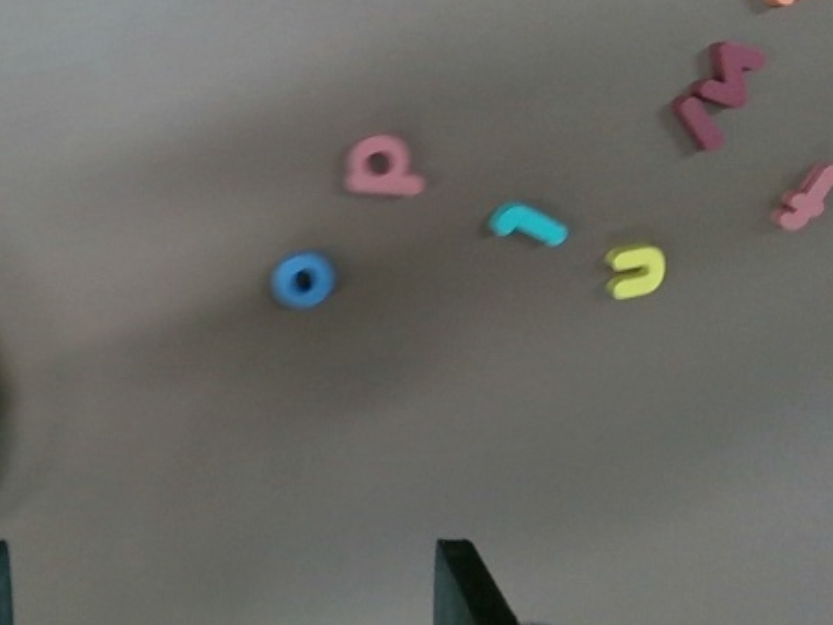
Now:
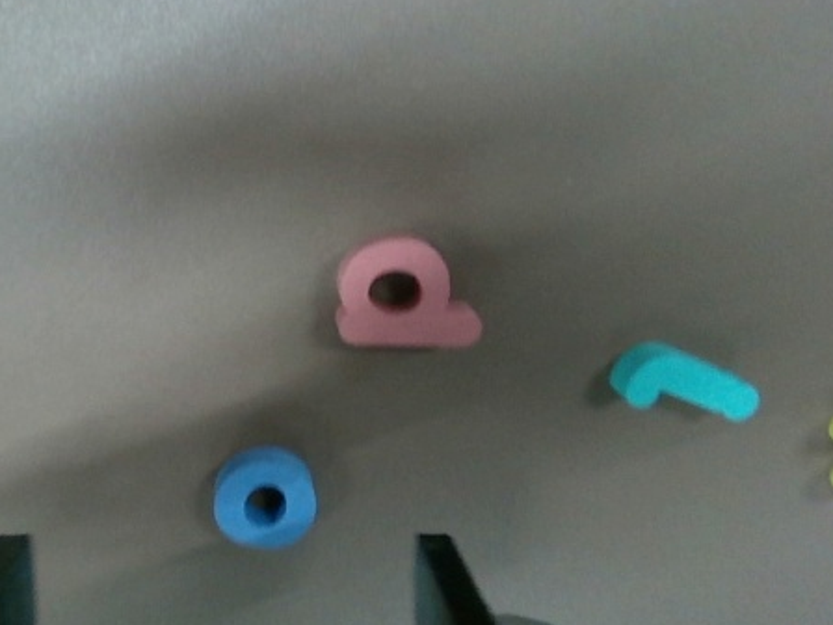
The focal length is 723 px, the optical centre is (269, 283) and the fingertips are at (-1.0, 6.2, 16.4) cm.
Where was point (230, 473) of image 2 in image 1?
[284, 263]
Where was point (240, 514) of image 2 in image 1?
[287, 289]
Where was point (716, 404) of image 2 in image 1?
[544, 235]
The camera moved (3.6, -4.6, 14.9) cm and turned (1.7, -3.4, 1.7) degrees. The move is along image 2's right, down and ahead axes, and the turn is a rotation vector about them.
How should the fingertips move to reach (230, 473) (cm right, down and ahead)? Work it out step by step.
In image 1: (284, 263)
Lens distortion: small
Without the rotation = (284, 263) rotated by (-1.7, 3.4, -1.7) degrees = (327, 283)
Parallax in y = 283 - 473 = -190 px
Pixels from centre = 283 - 283 = 0 px
Depth = (focal length * move down - pixels from centre * move ahead) / parallax = (723 * (-4.6) - 0 * 14.9) / (-190) = (-3325.8 - 0) / (-190) = -3325.8 / (-190) = 17.5 cm
Right of the camera = (x - centre x) * depth / focal length = (230 - 269) * 17.5 / 723 = -0.9 cm
Down from the camera = (y - centre y) * depth / focal length = (473 - 283) * 17.5 / 723 = 4.6 cm
Offset = (right, down, depth) - fingertips = (-0.9, 4.6, 17.5) - (-1.0, 6.2, 16.4) = (0.1, -1.6, 1.1) cm
Would closing now pinch that exact spot? maybe
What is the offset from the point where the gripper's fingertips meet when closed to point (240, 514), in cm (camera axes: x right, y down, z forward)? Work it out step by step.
In image 1: (287, 289)
Lens distortion: small
Without the rotation = (287, 289) rotated by (-1.7, 3.4, -1.7) degrees = (331, 309)
Parallax in y = 309 - 514 = -205 px
Pixels from centre = 309 - 283 = 26 px
Depth = (focal length * move down - pixels from centre * move ahead) / parallax = (723 * (-4.6) - 26 * 14.9) / (-205) = (-3325.8 - 387.4) / (-205) = -3713.2 / (-205) = 18.1 cm
Right of the camera = (x - centre x) * depth / focal length = (240 - 269) * 18.1 / 723 = -0.7 cm
Down from the camera = (y - centre y) * depth / focal length = (514 - 283) * 18.1 / 723 = 5.8 cm
Offset = (right, down, depth) - fingertips = (-0.7, 5.8, 18.1) - (-1.0, 6.2, 16.4) = (0.3, -0.4, 1.7) cm
Would closing now pinch that exact spot? no
